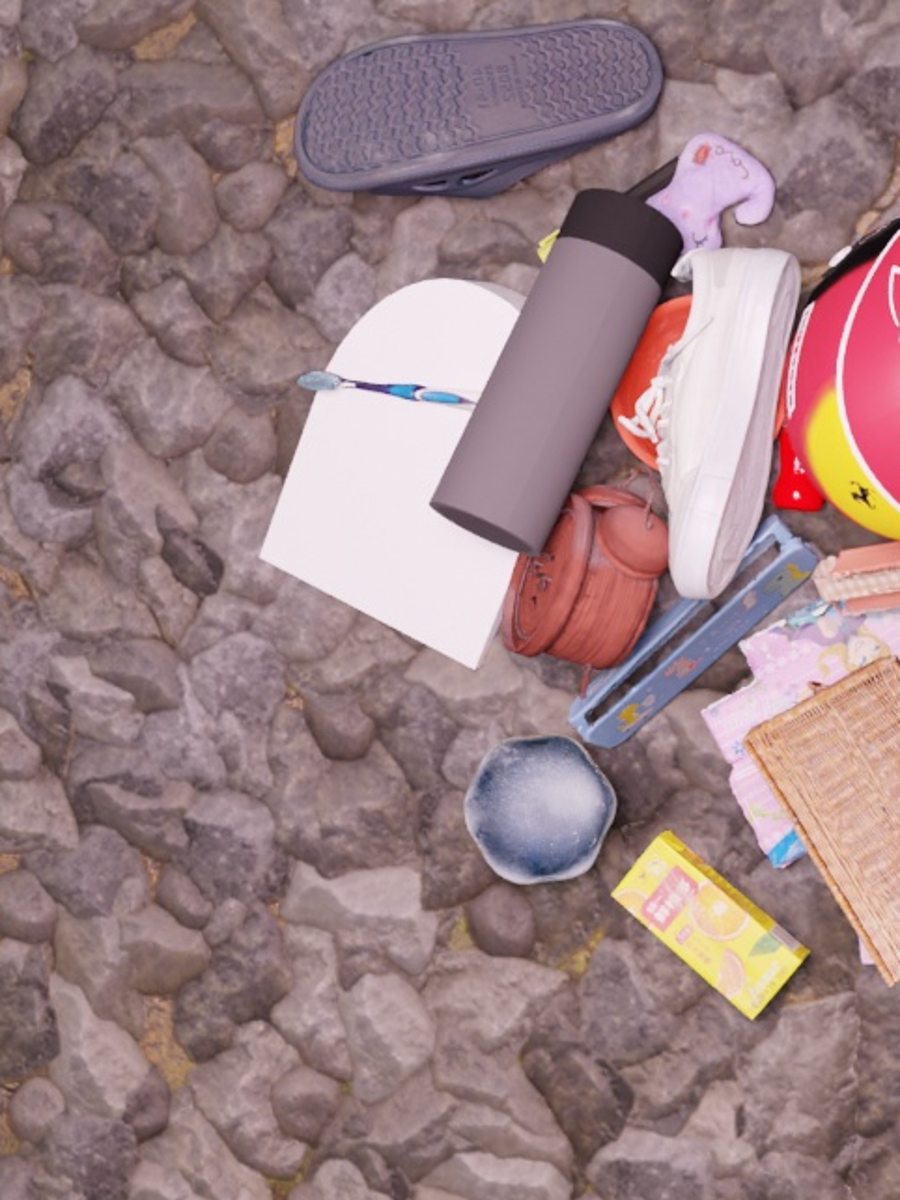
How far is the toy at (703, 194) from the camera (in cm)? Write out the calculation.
Edge pixels: (671, 222), (759, 160)
True span parallel to the image plane ≈ 7.7 cm
Span in the image = sqrt((759 - 671)^2 + (222 - 160)^2) = 108 px
Focal length ≈ 1710 px
Distance = focal length * true span / span in the image = 1710 * 7.7 / 108 = 121.9 cm
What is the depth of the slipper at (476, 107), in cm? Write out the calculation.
Edge pixels: (295, 130), (660, 95)
True span parallel to the image plane ≈ 26.6 cm
Span in the image = sqrt((660 - 295)^2 + (130 - 95)^2) = 367 px
Distance = focal length * true span / span in the image = 1710 * 26.6 / 367 = 123.9 cm
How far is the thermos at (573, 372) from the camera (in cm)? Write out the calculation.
Edge pixels: (641, 197), (480, 537)
True span parallel to the image plane ≈ 25.5 cm
Span in the image = sqrt((641 - 480)^2 + (537 - 197)^2) = 376 px
Distance = focal length * true span / span in the image = 1710 * 25.5 / 376 = 116.0 cm
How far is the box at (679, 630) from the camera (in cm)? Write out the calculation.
Edge pixels: (575, 733), (800, 538)
True span parallel to the image plane ≈ 21.0 cm
Span in the image = sqrt((800 - 575)^2 + (733 - 538)^2) = 298 px
Distance = focal length * true span / span in the image = 1710 * 21.0 / 298 = 120.5 cm
